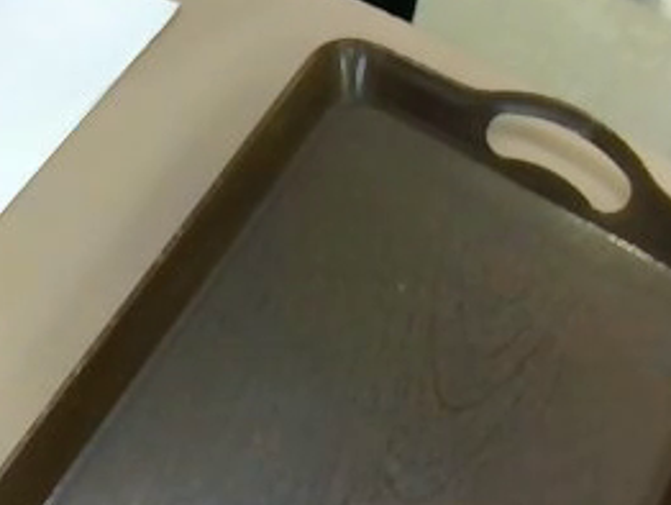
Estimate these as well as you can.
What's the camera's distance to pixel [244, 165] in cm? Answer in a sentence.
It's roughly 47.0 centimetres from the lens.

What's the distance from my viewpoint to pixel [418, 442] in cm? Answer in a sentence.
It's about 42.0 centimetres away.

Could you tell me how far apart pixel [585, 308] and pixel [213, 65] really are in cm? Tell me briefly.
24.1 centimetres

Please estimate how far pixel [418, 442] lies from pixel [656, 265]. [cm] Tell me briefly.
Approximately 15.1 centimetres.

